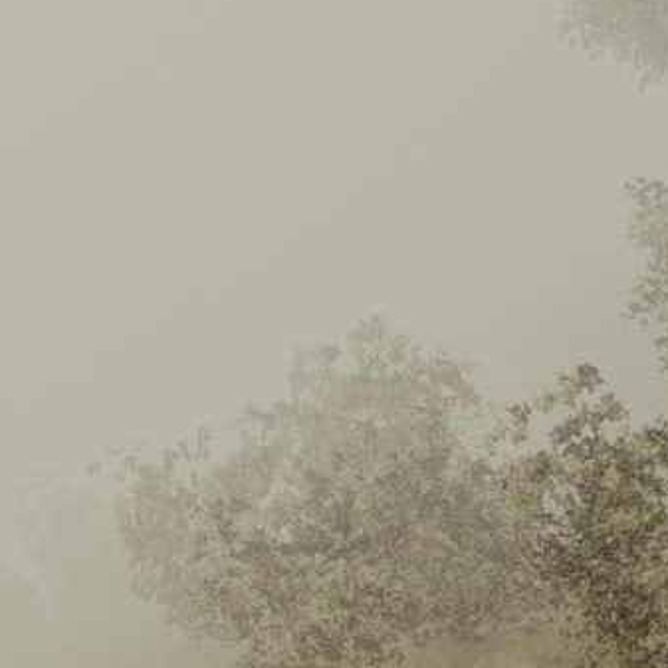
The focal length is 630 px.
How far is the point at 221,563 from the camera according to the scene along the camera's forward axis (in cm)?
891

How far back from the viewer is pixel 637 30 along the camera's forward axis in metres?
13.6

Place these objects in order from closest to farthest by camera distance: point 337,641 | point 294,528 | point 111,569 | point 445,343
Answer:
point 337,641, point 294,528, point 111,569, point 445,343

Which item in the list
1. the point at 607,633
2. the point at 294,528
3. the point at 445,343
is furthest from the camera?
the point at 445,343

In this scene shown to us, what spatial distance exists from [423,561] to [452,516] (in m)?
0.95

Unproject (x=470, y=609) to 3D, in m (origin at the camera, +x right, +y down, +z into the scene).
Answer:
(2.51, 5.05, 10.85)

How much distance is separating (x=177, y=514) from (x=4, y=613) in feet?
67.8

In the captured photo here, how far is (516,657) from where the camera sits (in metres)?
10.2

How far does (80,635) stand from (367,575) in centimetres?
2221

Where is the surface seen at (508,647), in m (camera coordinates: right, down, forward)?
(3.15, 5.66, 10.58)

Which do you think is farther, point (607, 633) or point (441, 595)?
point (441, 595)

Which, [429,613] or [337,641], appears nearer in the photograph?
[337,641]

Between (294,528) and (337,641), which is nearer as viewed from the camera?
(337,641)

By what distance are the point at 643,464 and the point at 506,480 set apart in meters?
1.98

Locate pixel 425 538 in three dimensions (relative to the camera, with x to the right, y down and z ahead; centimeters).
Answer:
(171, 379, 1117)

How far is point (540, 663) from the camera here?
9.76 metres

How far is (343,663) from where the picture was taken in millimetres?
8185

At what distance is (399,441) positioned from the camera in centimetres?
1500
